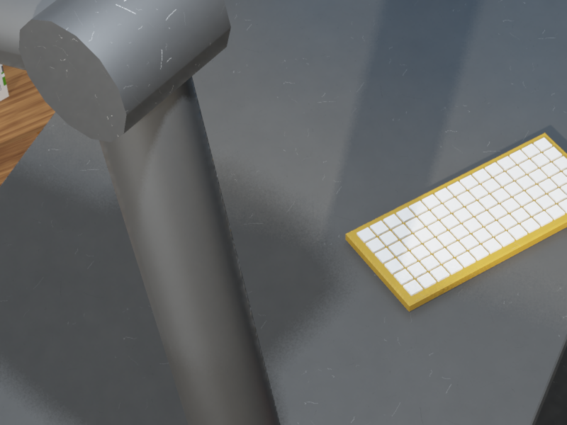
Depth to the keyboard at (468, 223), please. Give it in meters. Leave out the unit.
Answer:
1.90
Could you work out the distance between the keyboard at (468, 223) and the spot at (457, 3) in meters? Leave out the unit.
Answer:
0.41
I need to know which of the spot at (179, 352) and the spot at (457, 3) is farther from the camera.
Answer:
spot at (457, 3)
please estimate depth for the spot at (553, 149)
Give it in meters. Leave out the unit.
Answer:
1.98
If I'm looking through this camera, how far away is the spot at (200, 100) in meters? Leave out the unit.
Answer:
2.07
